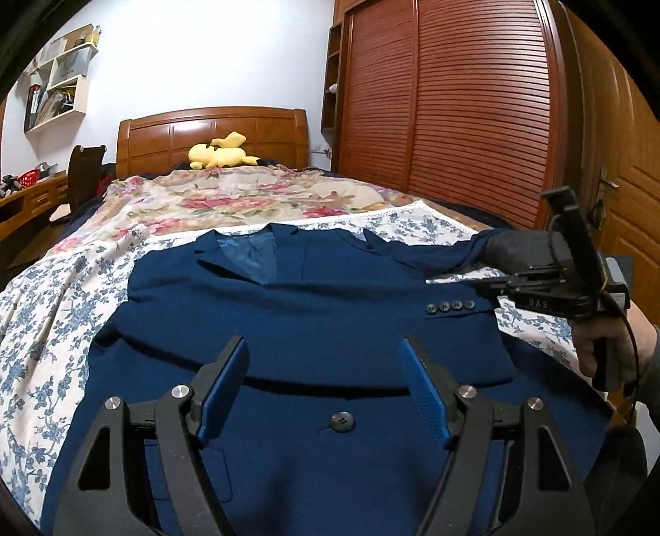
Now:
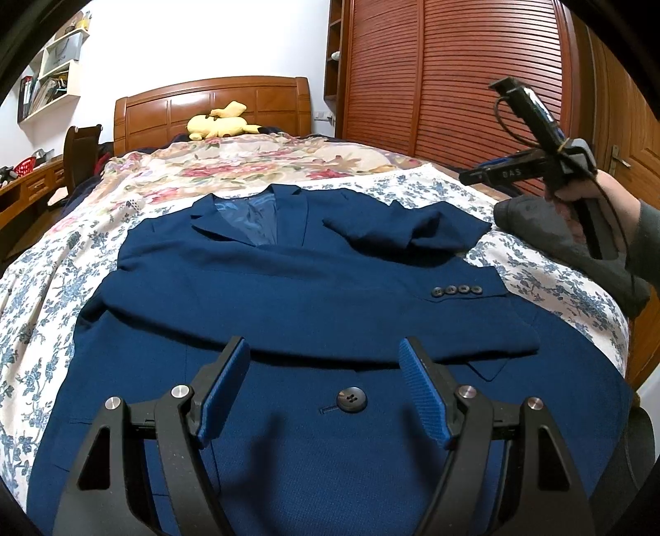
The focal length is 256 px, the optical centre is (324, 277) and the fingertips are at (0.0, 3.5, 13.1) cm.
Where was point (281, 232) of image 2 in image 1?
[281, 271]
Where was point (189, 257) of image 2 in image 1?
[197, 293]
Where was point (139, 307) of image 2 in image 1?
[151, 336]
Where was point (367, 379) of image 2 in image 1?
[356, 405]
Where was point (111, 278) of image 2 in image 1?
[122, 308]
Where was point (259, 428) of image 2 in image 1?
[265, 446]
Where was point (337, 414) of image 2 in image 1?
[330, 434]
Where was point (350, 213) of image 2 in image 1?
[344, 255]
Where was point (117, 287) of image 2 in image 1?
[129, 317]
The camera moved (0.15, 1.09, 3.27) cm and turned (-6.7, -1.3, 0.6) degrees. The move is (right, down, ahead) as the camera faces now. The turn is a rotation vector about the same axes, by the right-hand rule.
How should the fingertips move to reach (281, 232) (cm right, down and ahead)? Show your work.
In image 1: (281, 271)
Lens distortion: small
Without the rotation = (281, 271) rotated by (6.7, 1.3, -0.6) degrees = (286, 241)
Disparity in y = 241 - 232 = 9 px, too small to triangulate
Estimated depth ≈ 35.7 cm
Right of the camera ≈ -6.1 cm
Down from the camera ≈ -6.5 cm
From the fingertips = (right, down, depth) - fingertips = (-6.1, -6.5, 35.7) - (0.0, 3.5, 13.1) = (-6.1, -10.0, 22.6) cm
Between the fingers? no
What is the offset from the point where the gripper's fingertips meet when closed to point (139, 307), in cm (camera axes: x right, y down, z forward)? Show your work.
In image 1: (151, 336)
Lens distortion: too large to triangulate
Estimated depth ≈ 18.9 cm
Right of the camera ≈ -17.0 cm
Down from the camera ≈ 2.7 cm
From the fingertips = (right, down, depth) - fingertips = (-17.0, 2.7, 18.9) - (0.0, 3.5, 13.1) = (-17.0, -0.8, 5.8) cm
Between the fingers? no
